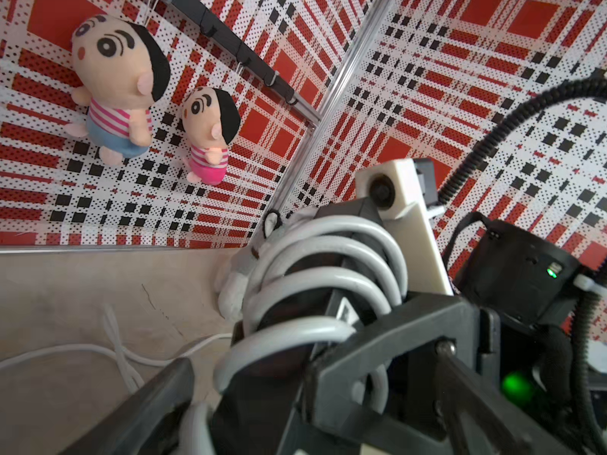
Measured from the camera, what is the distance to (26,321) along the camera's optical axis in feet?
1.161

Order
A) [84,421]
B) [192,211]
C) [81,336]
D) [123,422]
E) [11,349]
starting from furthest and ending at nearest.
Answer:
[192,211]
[81,336]
[11,349]
[84,421]
[123,422]

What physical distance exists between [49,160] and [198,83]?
0.279m

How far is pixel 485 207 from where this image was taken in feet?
1.895

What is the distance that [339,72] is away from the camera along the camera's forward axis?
0.759 meters

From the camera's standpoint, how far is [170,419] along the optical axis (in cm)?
8.6

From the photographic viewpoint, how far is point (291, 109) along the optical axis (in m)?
0.717

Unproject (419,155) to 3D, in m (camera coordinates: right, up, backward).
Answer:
(0.306, 0.179, -0.661)

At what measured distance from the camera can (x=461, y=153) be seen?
0.609m

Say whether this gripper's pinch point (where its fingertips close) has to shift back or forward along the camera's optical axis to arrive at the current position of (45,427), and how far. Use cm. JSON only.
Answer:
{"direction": "forward", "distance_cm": 18.5}

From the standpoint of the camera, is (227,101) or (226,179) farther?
(226,179)

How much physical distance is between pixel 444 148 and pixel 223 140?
52.8 centimetres

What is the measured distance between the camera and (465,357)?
0.108 metres

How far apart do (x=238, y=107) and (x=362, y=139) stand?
356 mm

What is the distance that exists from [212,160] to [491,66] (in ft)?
2.202

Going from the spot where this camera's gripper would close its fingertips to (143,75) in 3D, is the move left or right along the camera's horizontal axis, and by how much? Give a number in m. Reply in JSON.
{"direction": "left", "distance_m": 0.212}

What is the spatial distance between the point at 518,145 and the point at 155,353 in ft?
2.648

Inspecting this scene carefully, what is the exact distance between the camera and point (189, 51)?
47.6 centimetres

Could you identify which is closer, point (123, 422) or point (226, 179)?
point (123, 422)

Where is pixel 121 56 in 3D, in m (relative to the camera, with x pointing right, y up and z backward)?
(-0.227, 0.201, -0.328)

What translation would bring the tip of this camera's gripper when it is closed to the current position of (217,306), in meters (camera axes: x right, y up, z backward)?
(-0.189, -0.110, -0.469)

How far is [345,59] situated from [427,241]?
0.777m

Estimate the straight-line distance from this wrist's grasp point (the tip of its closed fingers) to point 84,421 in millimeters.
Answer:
358

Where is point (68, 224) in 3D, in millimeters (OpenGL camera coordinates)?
(-455, 6, -515)

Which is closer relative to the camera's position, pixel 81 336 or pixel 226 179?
pixel 81 336

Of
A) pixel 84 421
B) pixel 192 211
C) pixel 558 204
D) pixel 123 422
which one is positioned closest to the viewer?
pixel 123 422

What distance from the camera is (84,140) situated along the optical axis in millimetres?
455
